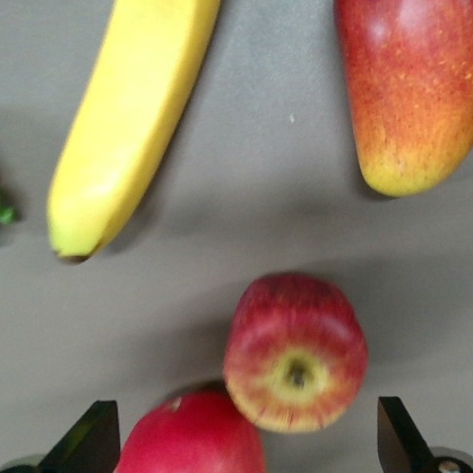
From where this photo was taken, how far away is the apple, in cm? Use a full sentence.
The estimated depth of the apple from the camera is 18.7 centimeters.
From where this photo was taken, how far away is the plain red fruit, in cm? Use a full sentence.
The estimated depth of the plain red fruit from the camera is 20.8 centimeters.
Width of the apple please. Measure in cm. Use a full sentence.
The apple has a width of 6.2 centimeters.
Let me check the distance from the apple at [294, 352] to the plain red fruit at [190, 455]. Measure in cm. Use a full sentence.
distance from the apple to the plain red fruit is roughly 7.6 centimeters
